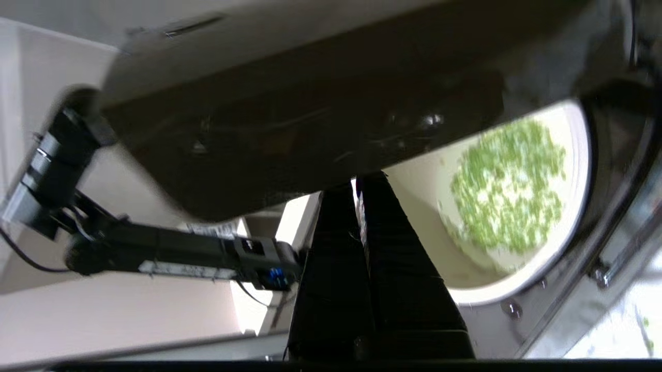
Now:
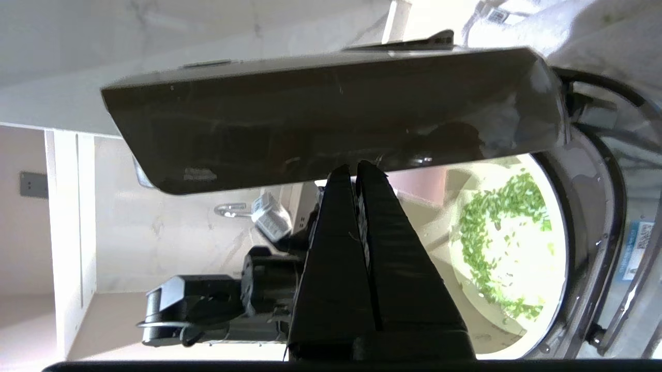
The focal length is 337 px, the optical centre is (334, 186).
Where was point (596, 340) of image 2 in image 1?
[597, 273]
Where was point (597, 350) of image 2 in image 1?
[598, 282]
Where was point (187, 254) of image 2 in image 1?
[137, 190]
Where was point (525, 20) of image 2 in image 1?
out of view
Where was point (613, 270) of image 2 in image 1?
[636, 202]
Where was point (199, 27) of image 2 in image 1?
out of view
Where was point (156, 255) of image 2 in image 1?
[101, 188]
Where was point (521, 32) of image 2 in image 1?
out of view
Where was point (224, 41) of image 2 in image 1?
out of view
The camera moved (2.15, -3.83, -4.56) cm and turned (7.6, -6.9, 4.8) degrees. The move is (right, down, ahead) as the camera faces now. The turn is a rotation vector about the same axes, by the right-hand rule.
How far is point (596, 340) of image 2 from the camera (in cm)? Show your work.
Match in image 1: (597, 273)
Lens distortion: small
Corrected for the turn = (597, 273) rotated by (-7.6, 6.9, -4.8) degrees = (693, 308)
Disparity in x = 693 - 596 = 97 px
Pixels from centre = 693 - 334 = 359 px
Depth = (focal length × move right - pixels from centre × move ahead) / disparity = (337 × 2.15 - 359 × (-4.56)) / 97 = (724.55 - (-1637.04)) / 97 = 2361.59 / 97 = 24.3 cm
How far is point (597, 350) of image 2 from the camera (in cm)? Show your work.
Match in image 1: (598, 282)
Lens distortion: small
Corrected for the turn = (598, 282) rotated by (-7.6, 6.9, -4.8) degrees = (697, 319)
Disparity in x = 697 - 597 = 100 px
Pixels from centre = 697 - 334 = 363 px
Depth = (focal length × move right - pixels from centre × move ahead) / disparity = (337 × 2.15 - 363 × (-4.56)) / 100 = (724.55 - (-1655.28)) / 100 = 2379.83 / 100 = 23.8 cm
